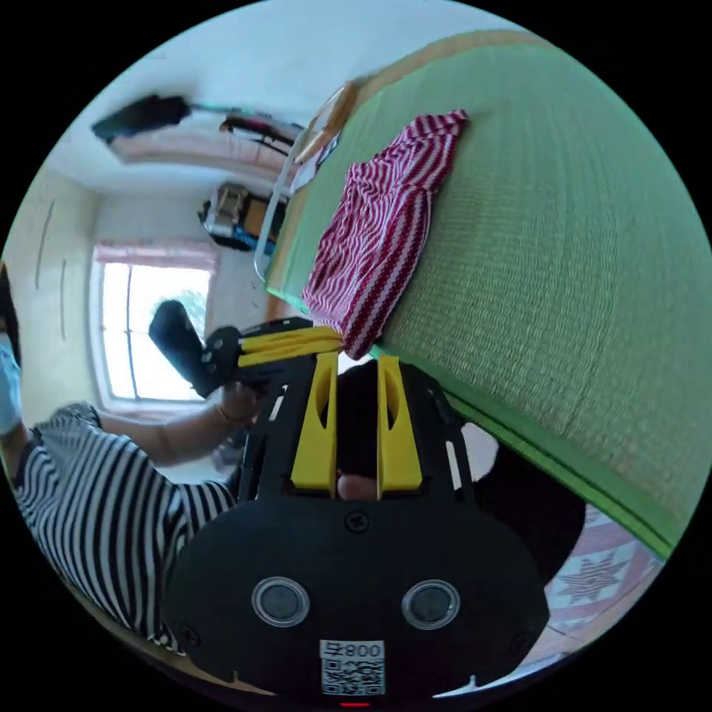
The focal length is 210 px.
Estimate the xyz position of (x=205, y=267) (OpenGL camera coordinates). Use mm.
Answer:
(-2525, 1567, -2629)

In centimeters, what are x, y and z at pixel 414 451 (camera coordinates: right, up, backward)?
(2.0, -3.2, -7.0)

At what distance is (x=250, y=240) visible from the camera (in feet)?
7.930

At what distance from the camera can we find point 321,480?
0.199 feet

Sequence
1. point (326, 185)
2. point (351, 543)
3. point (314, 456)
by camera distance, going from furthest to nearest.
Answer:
point (326, 185), point (314, 456), point (351, 543)

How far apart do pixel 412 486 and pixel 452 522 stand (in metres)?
0.019

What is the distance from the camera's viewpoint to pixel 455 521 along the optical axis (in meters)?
0.044

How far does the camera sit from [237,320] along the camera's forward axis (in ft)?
10.904

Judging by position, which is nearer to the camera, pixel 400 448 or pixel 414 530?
pixel 414 530

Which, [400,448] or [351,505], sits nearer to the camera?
[351,505]

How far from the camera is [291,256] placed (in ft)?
2.538

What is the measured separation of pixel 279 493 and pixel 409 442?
4.8cm

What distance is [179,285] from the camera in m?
2.556

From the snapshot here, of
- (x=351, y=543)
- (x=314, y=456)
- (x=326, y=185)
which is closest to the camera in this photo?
(x=351, y=543)

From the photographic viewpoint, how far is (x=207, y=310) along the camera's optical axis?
2.972m

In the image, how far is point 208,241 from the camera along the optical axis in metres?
2.450

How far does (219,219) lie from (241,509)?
10.386 feet

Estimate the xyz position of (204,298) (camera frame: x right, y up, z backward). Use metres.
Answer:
(-2.675, 1.118, -2.895)

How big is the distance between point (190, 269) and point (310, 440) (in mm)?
4001

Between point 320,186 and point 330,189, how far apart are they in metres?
0.136

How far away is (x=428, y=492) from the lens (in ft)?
0.188

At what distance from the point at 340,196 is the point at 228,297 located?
345.6 cm

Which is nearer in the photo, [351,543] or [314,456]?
[351,543]
